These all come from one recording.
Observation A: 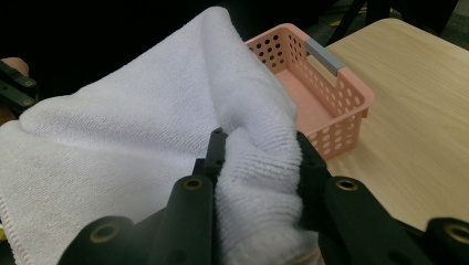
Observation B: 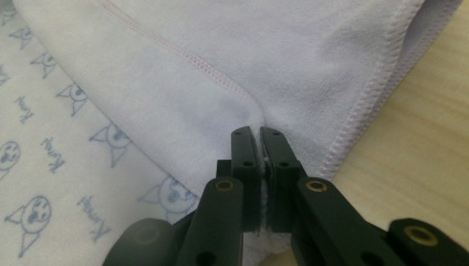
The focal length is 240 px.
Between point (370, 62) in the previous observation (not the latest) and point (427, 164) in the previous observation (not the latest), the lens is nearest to point (427, 164) in the previous observation (not the latest).
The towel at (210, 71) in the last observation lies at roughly 14.6 cm from the camera.
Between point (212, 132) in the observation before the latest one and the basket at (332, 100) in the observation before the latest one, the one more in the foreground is point (212, 132) in the observation before the latest one.
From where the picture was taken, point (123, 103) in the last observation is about 15.5 cm away.
